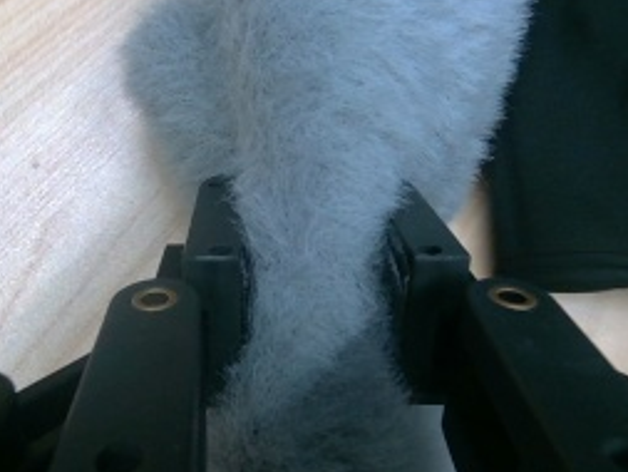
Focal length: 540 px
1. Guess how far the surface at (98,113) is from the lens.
Roughly 13.5 cm.
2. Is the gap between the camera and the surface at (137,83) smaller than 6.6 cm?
no
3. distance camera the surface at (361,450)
About 8.9 cm from the camera.
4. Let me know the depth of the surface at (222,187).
Roughly 10.2 cm from the viewpoint.
